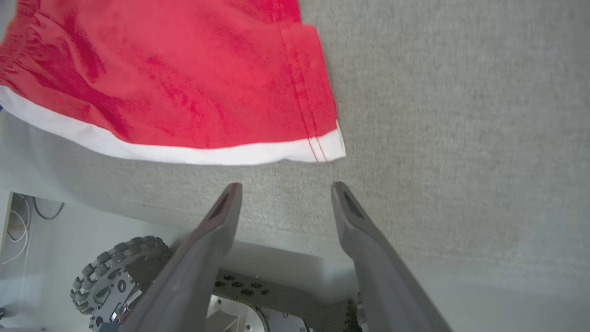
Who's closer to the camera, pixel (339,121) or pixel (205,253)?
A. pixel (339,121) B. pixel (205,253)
B

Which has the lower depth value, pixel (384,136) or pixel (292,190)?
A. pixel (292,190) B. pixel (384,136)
B

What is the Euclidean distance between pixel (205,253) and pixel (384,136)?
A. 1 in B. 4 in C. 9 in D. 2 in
B

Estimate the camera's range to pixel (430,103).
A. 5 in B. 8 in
A

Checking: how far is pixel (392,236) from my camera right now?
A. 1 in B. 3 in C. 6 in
C

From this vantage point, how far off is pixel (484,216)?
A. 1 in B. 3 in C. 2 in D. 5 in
D

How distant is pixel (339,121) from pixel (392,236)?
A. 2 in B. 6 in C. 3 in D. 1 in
C

